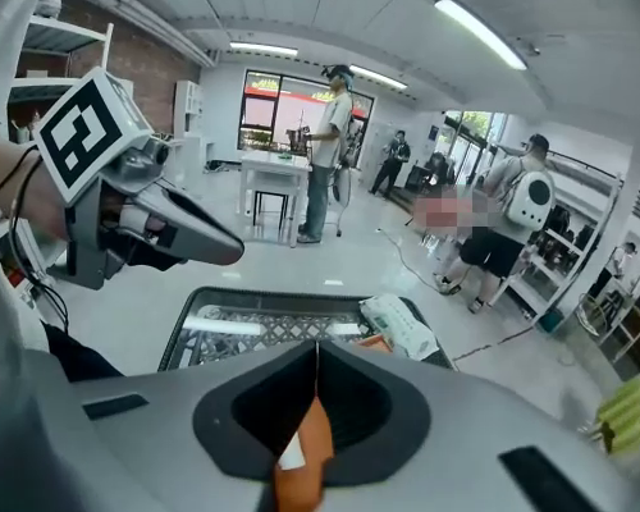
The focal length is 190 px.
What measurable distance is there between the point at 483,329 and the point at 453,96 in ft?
13.57

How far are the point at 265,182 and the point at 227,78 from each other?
14.381 ft

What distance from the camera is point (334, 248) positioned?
2.09 meters

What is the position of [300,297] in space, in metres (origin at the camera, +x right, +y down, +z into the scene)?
(-0.052, 0.109, 0.496)

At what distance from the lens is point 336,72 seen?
50.38 inches

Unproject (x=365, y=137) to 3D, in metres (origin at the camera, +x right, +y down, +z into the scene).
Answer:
(1.246, -3.203, 4.602)

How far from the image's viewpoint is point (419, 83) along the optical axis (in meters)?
2.67

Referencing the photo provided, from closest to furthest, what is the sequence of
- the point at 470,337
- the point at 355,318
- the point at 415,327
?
the point at 415,327 → the point at 355,318 → the point at 470,337

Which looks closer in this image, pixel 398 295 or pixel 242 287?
pixel 242 287

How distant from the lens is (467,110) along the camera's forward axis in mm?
2770

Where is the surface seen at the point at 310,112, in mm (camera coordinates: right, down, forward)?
(-245, -3775, 4273)

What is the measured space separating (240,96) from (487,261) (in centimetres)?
576.6

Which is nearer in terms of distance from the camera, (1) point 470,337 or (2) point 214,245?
(2) point 214,245

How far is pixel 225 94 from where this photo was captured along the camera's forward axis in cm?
350.4

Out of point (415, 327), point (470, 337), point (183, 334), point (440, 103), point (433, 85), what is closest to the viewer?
point (183, 334)

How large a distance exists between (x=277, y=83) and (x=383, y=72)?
268.7cm

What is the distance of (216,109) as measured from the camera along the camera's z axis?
364.0cm

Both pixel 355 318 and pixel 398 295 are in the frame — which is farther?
pixel 398 295

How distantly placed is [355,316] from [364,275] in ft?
4.42

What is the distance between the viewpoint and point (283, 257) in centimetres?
177.0

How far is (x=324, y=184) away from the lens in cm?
169.6

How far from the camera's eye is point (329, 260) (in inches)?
74.57

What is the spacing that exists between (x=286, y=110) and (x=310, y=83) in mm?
949
